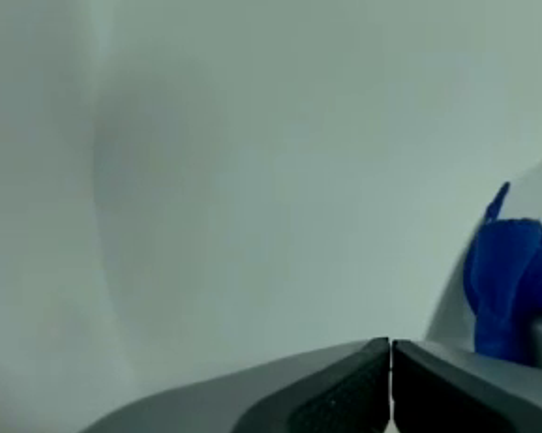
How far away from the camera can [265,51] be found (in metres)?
0.38

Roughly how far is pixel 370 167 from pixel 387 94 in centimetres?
11.2

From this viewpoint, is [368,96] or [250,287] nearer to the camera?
[368,96]

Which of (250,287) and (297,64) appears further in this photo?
(250,287)

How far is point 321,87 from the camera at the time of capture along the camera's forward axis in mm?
377

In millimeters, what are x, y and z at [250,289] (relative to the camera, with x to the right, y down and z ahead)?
(-35, 114, 460)

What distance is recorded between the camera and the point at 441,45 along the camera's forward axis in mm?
332

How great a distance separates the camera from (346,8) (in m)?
0.34

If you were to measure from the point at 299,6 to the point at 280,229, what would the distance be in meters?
0.33

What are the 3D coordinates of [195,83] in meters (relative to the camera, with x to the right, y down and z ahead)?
(-0.114, -0.183, 0.400)

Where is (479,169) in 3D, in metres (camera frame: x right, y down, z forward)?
(0.326, -0.076, 0.364)

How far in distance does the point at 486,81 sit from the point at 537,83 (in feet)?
0.38

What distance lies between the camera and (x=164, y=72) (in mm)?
403

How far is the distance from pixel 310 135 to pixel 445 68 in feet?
0.77

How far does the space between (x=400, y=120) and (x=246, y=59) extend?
0.784ft

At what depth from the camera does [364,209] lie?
1.337 feet

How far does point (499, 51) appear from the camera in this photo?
1.025 feet

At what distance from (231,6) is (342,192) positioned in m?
0.32

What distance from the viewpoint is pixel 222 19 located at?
1.232 feet

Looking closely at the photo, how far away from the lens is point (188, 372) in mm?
516
